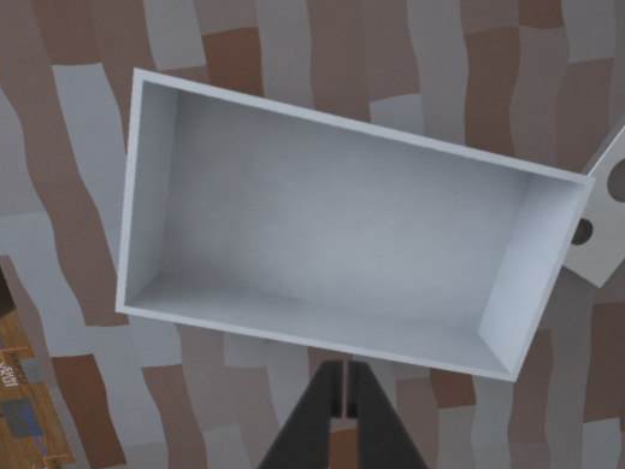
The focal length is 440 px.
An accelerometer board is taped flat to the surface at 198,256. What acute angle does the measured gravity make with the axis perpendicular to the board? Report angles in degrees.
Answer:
0 degrees
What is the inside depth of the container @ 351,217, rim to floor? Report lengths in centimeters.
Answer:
5.0 centimetres
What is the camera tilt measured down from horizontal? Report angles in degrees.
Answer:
76 degrees
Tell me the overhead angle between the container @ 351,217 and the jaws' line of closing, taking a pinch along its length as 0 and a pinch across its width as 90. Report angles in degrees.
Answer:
11 degrees
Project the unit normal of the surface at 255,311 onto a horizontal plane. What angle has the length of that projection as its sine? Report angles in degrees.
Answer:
90 degrees
